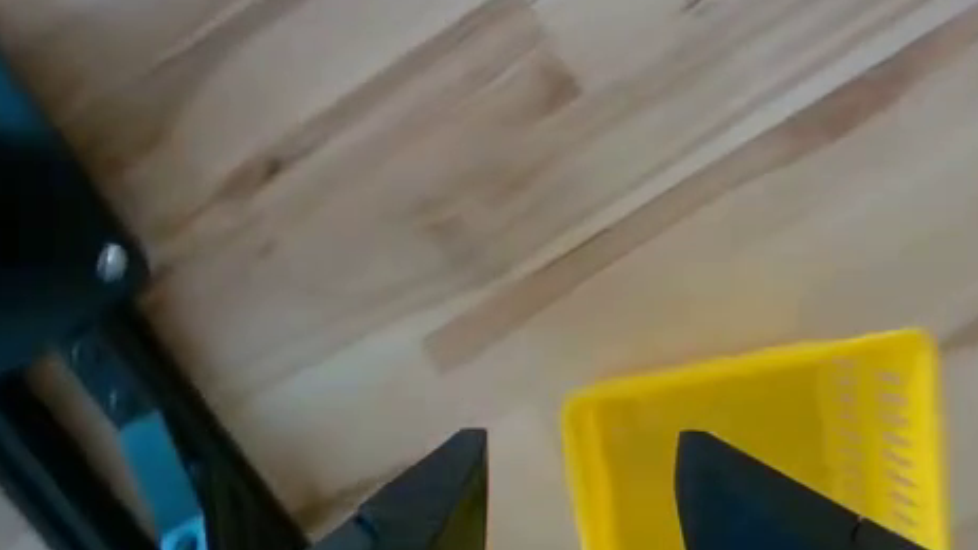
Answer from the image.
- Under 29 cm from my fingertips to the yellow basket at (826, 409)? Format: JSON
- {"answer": true}
